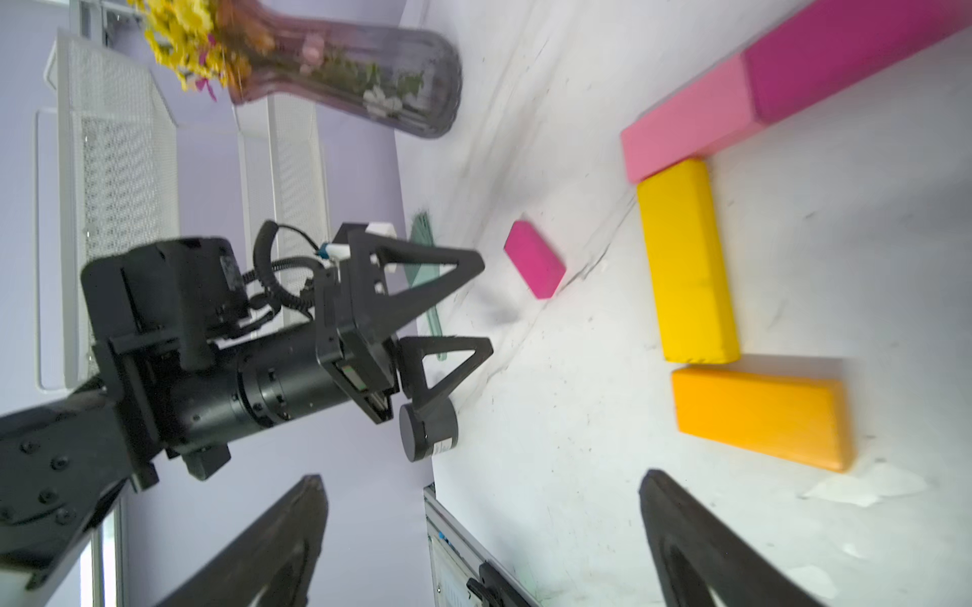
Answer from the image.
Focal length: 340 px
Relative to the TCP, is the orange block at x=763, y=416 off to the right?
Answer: yep
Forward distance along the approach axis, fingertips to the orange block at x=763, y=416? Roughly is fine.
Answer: 2 inches
